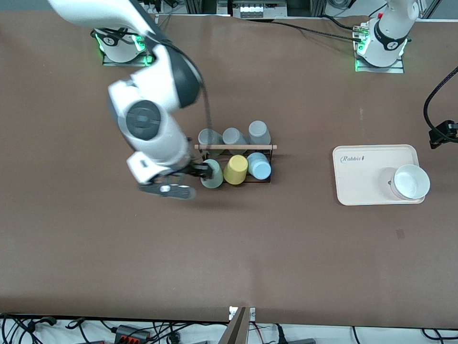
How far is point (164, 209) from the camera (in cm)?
107.6
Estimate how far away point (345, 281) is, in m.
0.998
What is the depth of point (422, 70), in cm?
125.8
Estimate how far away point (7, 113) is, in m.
1.201
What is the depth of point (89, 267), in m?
1.011
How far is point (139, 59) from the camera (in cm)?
128.3
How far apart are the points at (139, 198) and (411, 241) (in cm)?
93.6
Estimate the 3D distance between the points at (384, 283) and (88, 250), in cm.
97.2
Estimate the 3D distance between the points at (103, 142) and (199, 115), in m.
0.372
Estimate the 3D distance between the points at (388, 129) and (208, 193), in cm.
71.1
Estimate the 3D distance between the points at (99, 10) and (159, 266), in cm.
74.8
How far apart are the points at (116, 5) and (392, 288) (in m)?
1.063
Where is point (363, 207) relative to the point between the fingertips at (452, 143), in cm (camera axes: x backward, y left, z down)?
-37.5, 6.2, 18.6
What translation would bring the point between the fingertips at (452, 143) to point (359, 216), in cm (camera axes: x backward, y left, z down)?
-36.2, 8.0, 21.6
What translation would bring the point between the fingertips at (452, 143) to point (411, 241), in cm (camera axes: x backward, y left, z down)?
-33.6, -8.5, 29.5
